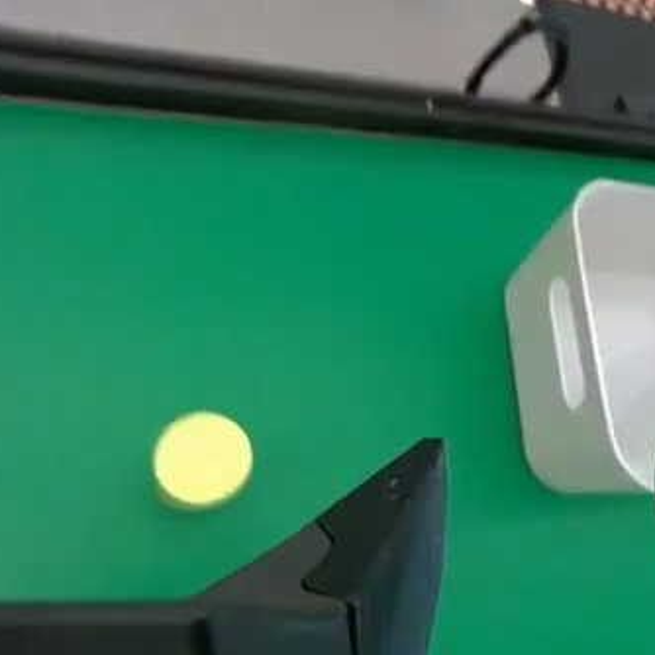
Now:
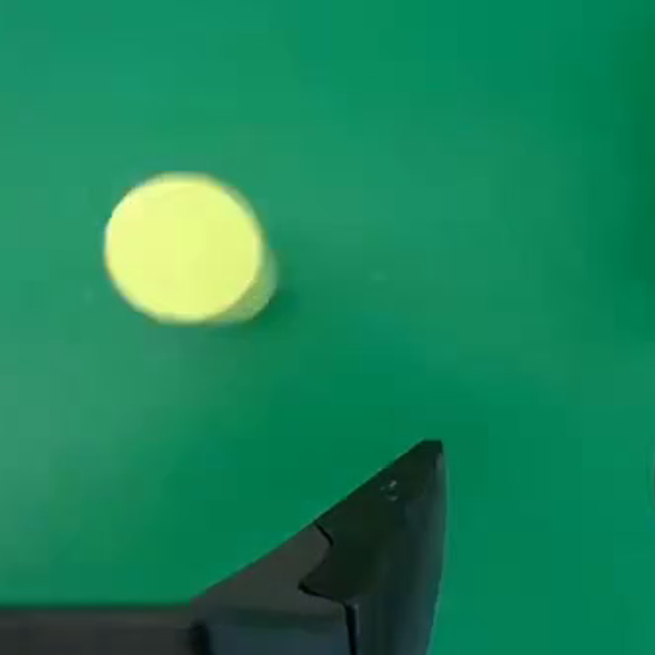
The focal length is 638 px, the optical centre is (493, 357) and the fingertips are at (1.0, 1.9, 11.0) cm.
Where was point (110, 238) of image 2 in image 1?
[160, 444]
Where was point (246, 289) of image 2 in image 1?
[237, 482]
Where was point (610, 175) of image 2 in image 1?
[470, 402]
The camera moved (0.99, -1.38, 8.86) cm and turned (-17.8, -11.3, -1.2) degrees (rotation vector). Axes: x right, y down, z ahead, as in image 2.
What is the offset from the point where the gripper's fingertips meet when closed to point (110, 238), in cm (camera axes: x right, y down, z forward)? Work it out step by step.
In image 1: (160, 444)
Lens distortion: small
With the camera's turn undone = (160, 444) rotated by (17.8, 11.3, 1.2) degrees = (306, 239)
Shift in x = 306 - 110 = 196 px
Pixels from centre = 306 - 493 = -187 px
Depth = (focal length × move right - pixels from centre × move ahead) / shift = (638 × 0.99 - (-187) × 8.86) / 196 = (631.62 - (-1656.82)) / 196 = 2288.44 / 196 = 11.7 cm
Right of the camera = (x - centre x) × depth / focal length = (110 - 493) × 11.7 / 638 = -7.0 cm
Down from the camera = (y - centre y) × depth / focal length = (238 - 357) × 11.7 / 638 = -2.2 cm
Offset = (right, down, depth) - fingertips = (-7.0, -2.2, 11.7) - (1.0, 1.9, 11.0) = (-8.0, -4.1, 0.7) cm
Between the fingers? no
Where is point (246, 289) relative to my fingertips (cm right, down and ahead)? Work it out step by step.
In image 1: (237, 482)
Lens distortion: small
With the camera's turn undone = (237, 482) rotated by (17.8, 11.3, 1.2) degrees = (376, 276)
Shift in x = 376 - 246 = 130 px
Pixels from centre = 376 - 493 = -117 px
Depth = (focal length × move right - pixels from centre × move ahead) / shift = (638 × 0.99 - (-117) × 8.86) / 130 = (631.62 - (-1036.62)) / 130 = 1668.24 / 130 = 12.8 cm
Right of the camera = (x - centre x) × depth / focal length = (246 - 493) × 12.8 / 638 = -5.0 cm
Down from the camera = (y - centre y) × depth / focal length = (289 - 357) × 12.8 / 638 = -1.4 cm
Offset = (right, down, depth) - fingertips = (-5.0, -1.4, 12.8) - (1.0, 1.9, 11.0) = (-6.0, -3.3, 1.8) cm
Between the fingers? no
